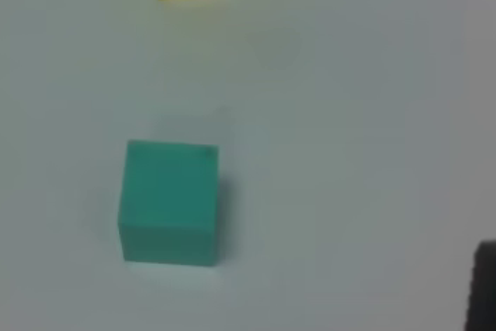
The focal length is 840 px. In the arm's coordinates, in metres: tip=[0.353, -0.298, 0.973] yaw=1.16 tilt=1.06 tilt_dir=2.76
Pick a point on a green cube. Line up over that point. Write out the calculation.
Green cube: at (170, 199)
Spot straight below the gripper: below the picture
Gap right in the picture ~ 0.002 m
Gap up in the picture ~ 0.132 m
Picture right, in the arm's axes = (cos(yaw), sin(yaw)) = (cos(1.16), sin(1.16)) = (0.399, 0.917)
Picture up, in the arm's axes = (-sin(yaw), cos(yaw)) = (-0.917, 0.399)
Move = gap right * picture right + gap up * picture up = 0.002 * (0.399, 0.917) + 0.132 * (-0.917, 0.399) = (-0.120, 0.055) m
Goal = tip + move = (0.353, -0.298) + (-0.120, 0.055) = (0.233, -0.243) m
Distance to move = sqrt((-0.120)**2 + 0.055**2) = 0.132 m
Lined up already (within 0.02 m)? 0.132 >= 0.02, so no
